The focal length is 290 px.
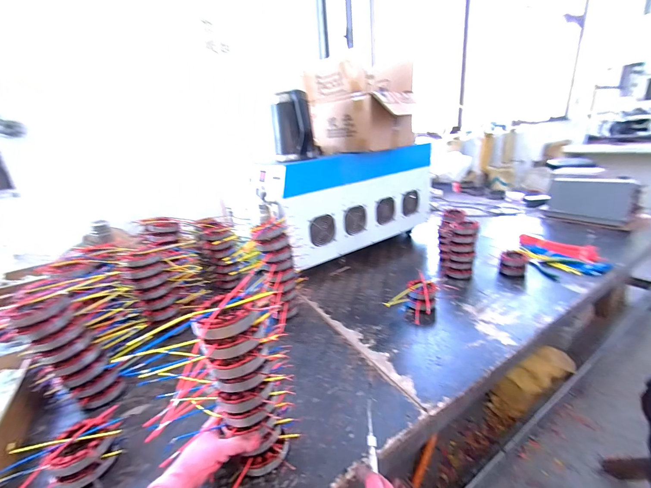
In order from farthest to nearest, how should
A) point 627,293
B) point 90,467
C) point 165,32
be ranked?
point 165,32 > point 627,293 > point 90,467

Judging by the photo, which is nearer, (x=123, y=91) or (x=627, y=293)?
(x=627, y=293)

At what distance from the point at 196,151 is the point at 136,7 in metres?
0.752

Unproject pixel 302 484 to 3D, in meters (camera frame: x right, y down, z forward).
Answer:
(-0.036, 0.369, 0.442)

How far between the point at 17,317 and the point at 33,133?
159.2 centimetres

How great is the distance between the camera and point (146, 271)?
2.520 feet

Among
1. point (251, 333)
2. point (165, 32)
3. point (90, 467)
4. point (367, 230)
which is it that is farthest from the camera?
point (165, 32)

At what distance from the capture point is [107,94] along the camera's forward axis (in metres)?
1.661

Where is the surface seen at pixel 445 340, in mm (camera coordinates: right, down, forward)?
(300, 240, 716)

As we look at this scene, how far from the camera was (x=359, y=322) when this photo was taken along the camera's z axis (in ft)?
2.616

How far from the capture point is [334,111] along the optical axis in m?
1.048

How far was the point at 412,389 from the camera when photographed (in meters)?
0.577

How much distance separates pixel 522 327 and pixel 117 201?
2.248 m

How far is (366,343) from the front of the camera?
717 mm

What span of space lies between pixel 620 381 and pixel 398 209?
1049 mm

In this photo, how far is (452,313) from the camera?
2.656 ft

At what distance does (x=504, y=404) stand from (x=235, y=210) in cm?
180.8

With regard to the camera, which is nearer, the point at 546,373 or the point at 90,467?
the point at 90,467

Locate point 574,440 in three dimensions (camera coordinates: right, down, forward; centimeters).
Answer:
(81.1, 64.1, 93.8)

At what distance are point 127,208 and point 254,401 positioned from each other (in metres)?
1.991

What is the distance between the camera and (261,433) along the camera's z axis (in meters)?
0.433

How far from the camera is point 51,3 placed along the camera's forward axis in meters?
1.346

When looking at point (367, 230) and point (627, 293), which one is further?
point (627, 293)
